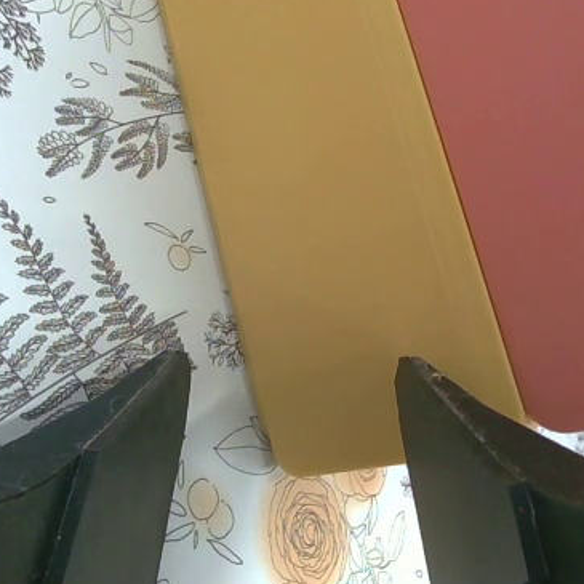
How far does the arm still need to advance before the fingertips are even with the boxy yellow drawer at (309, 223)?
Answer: The forward distance from the fingertips along the tool axis to the boxy yellow drawer at (309, 223) is 3.9 centimeters.
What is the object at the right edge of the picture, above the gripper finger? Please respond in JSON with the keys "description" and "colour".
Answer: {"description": "a smooth, flat-faced object with a rounded corner", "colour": "red"}
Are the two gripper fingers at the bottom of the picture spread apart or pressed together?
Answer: The two gripper fingers are spread apart.
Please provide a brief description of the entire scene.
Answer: Two smooth, flat-faced objects with rounded corners, one mustard yellow and one red, lie side by side against a white surface printed with botanical line drawings. The printed pattern includes ferns, leaves, small fruits and peach-tinted flowers. Two dark gripper fingers extend into view from the bottom of the picture.
